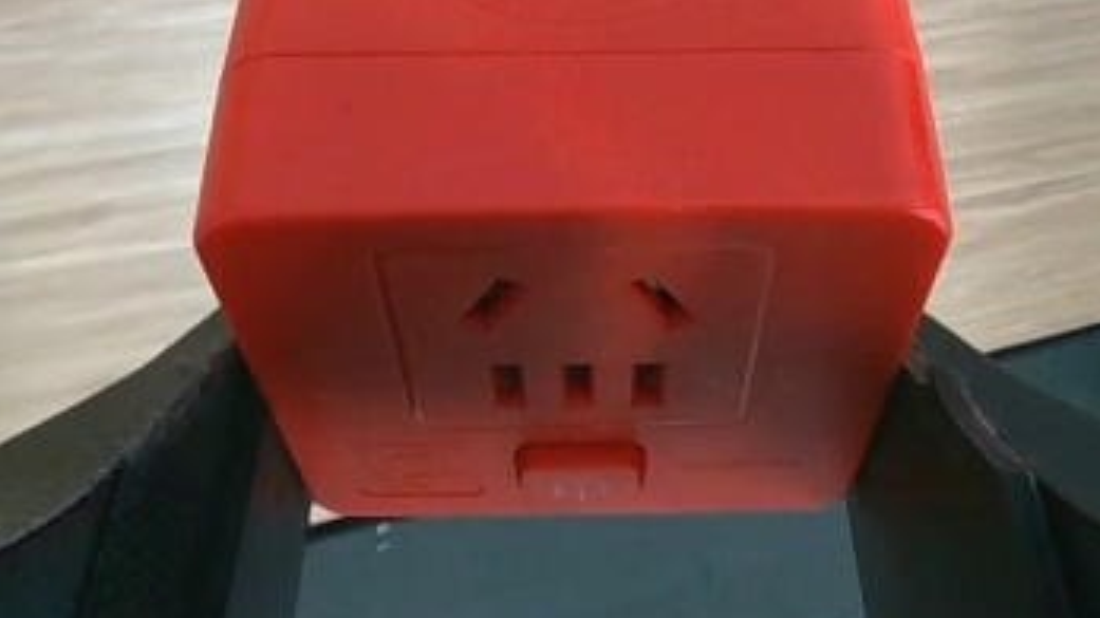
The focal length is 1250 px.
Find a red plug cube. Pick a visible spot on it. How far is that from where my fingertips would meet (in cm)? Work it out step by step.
Where the fingertips would meet: pixel (580, 305), depth ~ 14.9 cm
Red plug cube: pixel (575, 226), depth ~ 9.5 cm
Ahead = object depth - fingertip depth = 9.5 - 14.9 = -5.4 cm
Right of the fingertips ~ 0.1 cm
Down from the fingertips ~ -1.3 cm
Total distance = sqrt(ahead**2 + right**2 + down**2) = sqrt((-5.4)**2 + 0.1**2 + (-1.3)**2) = 5.6 cm
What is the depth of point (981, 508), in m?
0.092
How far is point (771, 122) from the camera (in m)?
0.098
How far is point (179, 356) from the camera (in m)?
0.115
